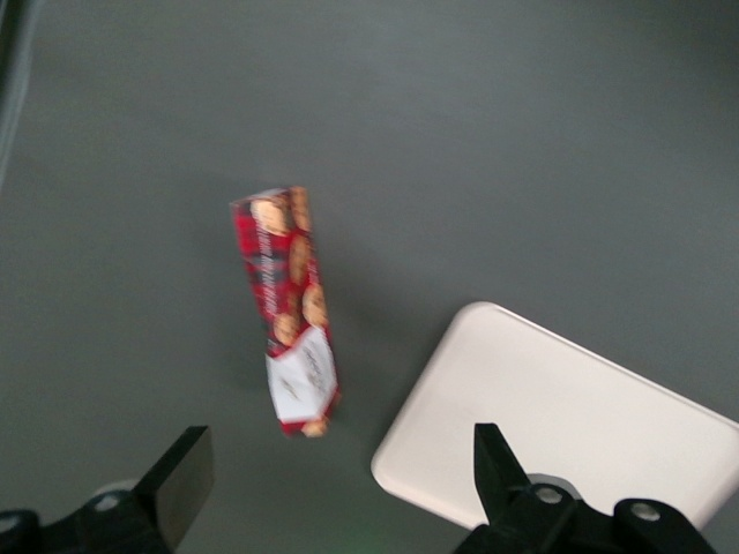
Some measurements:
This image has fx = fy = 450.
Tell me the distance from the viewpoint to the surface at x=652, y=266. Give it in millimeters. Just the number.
462

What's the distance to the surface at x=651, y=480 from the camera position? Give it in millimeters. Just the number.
525

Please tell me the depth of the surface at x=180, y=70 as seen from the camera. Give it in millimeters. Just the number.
435

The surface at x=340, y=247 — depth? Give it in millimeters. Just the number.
468

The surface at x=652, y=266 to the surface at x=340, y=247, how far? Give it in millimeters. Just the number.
326

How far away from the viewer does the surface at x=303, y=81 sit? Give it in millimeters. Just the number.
427

